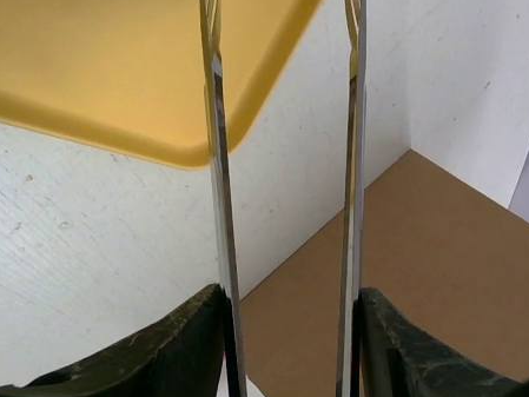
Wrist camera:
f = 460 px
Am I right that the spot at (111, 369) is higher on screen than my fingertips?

No.

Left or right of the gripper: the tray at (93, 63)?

Left.

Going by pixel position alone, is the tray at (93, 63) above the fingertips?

Yes.

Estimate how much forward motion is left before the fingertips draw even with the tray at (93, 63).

10.6 centimetres.

